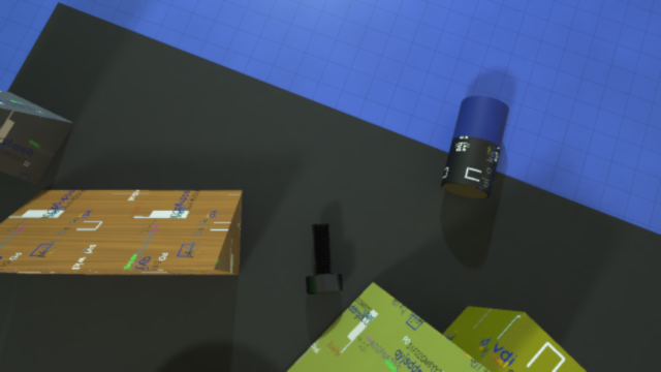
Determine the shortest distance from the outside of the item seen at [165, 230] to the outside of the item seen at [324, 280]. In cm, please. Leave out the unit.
4
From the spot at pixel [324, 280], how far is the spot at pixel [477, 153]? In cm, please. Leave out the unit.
10
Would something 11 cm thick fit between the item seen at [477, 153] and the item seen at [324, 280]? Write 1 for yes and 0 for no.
0
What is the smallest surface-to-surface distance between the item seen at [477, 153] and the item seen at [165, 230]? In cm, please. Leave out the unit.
11
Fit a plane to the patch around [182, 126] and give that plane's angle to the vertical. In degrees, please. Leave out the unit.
90
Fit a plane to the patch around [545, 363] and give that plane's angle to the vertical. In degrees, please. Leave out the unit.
90
